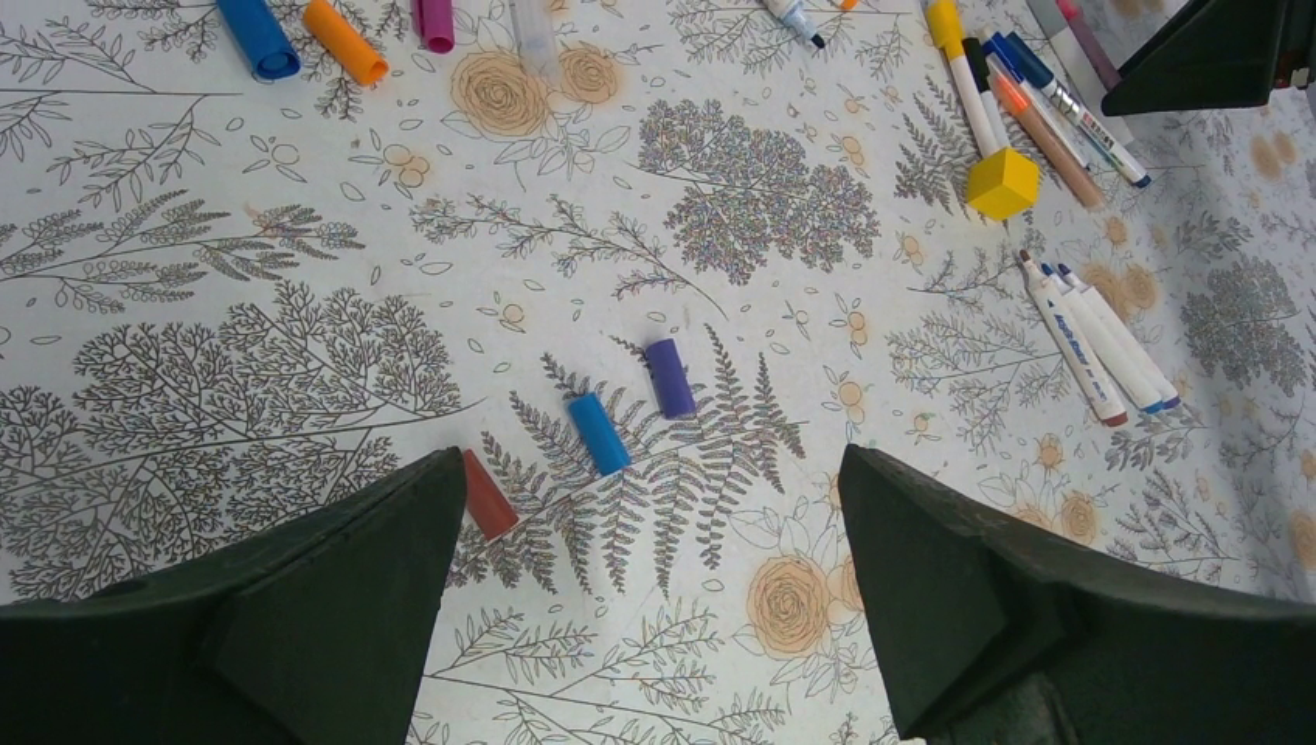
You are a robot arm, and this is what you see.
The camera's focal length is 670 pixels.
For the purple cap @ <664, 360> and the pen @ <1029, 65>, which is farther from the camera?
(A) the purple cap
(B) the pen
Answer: (B)
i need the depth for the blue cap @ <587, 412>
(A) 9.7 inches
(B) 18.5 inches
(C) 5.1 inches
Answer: (A)
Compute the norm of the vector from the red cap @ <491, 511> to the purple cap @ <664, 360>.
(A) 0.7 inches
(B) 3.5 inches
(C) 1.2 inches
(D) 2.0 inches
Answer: (B)
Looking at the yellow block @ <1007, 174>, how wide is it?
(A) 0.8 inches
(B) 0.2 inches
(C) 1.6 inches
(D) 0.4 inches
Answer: (C)
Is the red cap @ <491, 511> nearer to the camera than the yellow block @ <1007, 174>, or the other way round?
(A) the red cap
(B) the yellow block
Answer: (A)
